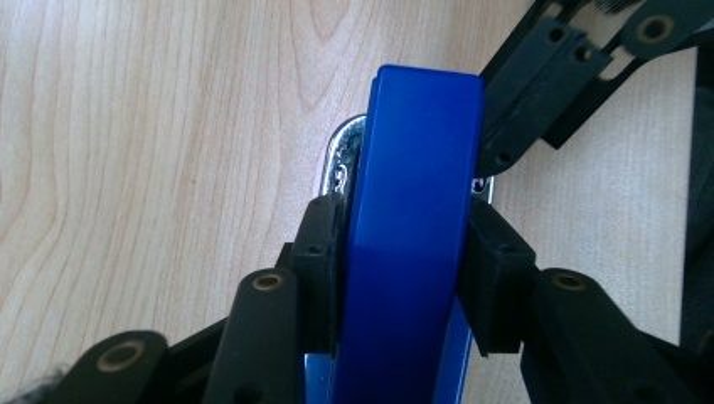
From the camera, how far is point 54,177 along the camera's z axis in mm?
142

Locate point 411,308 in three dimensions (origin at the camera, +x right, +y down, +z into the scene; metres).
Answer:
(0.010, 0.020, 0.069)

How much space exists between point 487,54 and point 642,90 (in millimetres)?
55

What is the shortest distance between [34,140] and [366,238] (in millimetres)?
154

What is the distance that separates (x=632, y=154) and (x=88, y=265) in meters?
0.200

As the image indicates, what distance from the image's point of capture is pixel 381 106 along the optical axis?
0.071m

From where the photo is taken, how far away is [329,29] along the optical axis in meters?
0.140

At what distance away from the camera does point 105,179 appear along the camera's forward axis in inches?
5.51

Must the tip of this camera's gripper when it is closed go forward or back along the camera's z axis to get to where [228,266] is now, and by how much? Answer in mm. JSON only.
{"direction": "forward", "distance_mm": 20}

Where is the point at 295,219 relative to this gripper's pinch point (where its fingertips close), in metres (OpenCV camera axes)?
(-0.032, 0.004, 0.020)

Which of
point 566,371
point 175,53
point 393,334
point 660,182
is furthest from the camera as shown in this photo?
point 175,53

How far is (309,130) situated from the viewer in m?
0.136

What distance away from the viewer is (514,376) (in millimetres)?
119

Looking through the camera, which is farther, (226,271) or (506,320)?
(226,271)

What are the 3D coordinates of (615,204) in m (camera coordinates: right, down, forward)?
(0.088, 0.001, 0.124)

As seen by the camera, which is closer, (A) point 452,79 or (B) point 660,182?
(A) point 452,79

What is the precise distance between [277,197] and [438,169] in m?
0.079

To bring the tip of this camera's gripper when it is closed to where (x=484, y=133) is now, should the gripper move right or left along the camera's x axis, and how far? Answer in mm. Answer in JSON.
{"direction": "right", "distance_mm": 21}

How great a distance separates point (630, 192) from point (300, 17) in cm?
13.6

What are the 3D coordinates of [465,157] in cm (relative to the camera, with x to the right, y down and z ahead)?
(2.0, -0.8, 6.9)

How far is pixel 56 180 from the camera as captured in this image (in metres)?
0.142

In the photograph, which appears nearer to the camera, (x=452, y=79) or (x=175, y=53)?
(x=452, y=79)

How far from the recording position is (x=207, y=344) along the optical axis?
6.3cm

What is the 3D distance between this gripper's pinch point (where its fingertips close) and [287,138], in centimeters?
5.1

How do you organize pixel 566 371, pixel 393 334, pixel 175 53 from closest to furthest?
pixel 566 371
pixel 393 334
pixel 175 53

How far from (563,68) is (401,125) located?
0.039 metres

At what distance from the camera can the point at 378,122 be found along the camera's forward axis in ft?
0.231
